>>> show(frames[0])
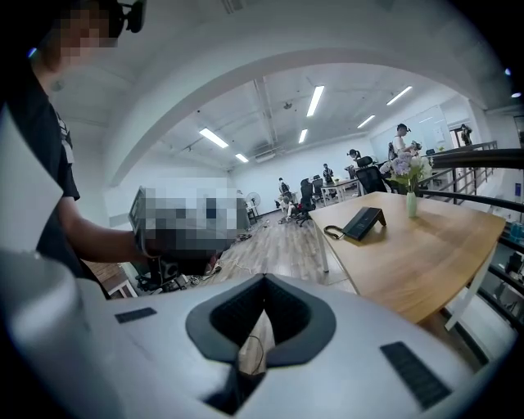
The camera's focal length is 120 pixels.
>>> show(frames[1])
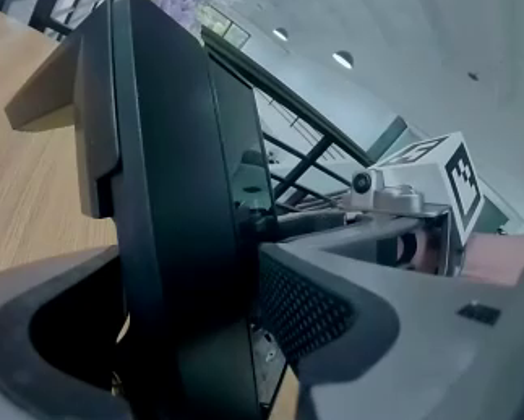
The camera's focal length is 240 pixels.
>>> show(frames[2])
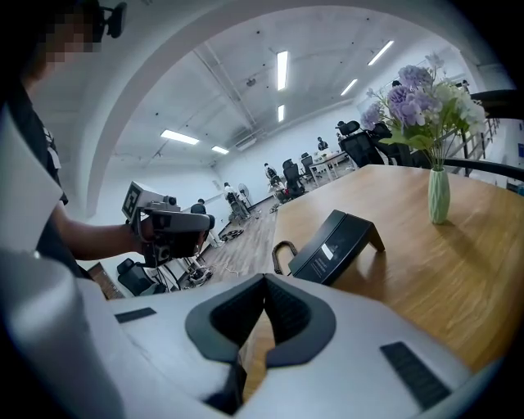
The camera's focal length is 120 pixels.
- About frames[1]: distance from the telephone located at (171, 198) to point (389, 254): 0.12 m
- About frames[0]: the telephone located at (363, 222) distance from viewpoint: 0.47 m
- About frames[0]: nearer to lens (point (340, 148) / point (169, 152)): Point (169, 152)
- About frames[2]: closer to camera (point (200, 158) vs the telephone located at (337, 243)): The telephone located at (337, 243)
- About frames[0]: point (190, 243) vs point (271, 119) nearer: Point (190, 243)
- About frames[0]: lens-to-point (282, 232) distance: 3.11 m
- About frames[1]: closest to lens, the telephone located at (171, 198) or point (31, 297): Point (31, 297)
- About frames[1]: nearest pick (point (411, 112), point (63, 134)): Point (63, 134)
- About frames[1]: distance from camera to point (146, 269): 0.09 m
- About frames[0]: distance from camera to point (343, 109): 3.07 m
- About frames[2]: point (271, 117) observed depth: 4.11 m
